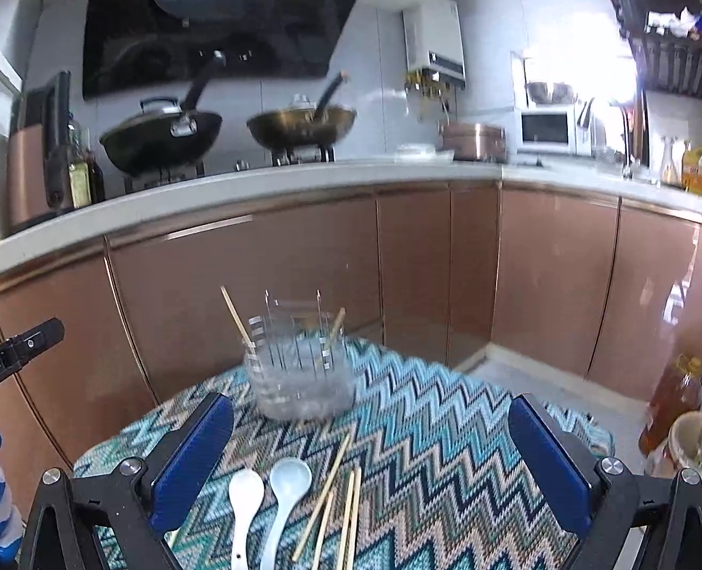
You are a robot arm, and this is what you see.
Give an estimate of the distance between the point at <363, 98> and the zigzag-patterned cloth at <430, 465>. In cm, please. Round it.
140 centimeters
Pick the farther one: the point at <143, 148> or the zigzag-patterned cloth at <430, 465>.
the point at <143, 148>
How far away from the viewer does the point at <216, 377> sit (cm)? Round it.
54 centimeters
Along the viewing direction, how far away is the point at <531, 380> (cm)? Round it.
113 centimeters
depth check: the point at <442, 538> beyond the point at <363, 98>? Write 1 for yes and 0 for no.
0
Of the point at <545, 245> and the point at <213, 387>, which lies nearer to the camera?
the point at <213, 387>
